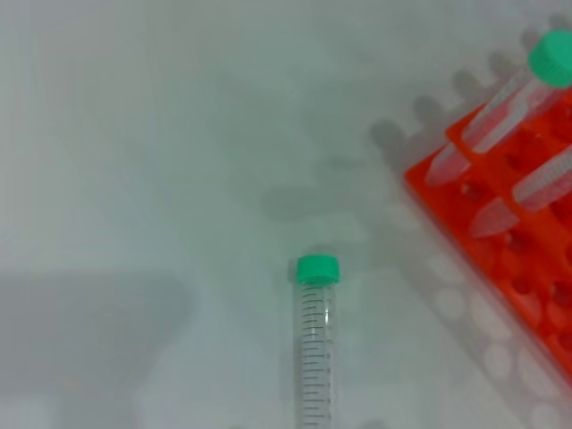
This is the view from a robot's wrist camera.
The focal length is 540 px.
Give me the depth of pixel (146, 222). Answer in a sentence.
The distance from the camera to pixel (146, 222) is 26.6 cm.
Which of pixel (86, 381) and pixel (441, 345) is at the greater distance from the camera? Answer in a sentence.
In terms of distance to the camera, between pixel (86, 381) and pixel (441, 345) the larger belongs to pixel (441, 345).
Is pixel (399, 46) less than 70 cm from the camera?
Yes
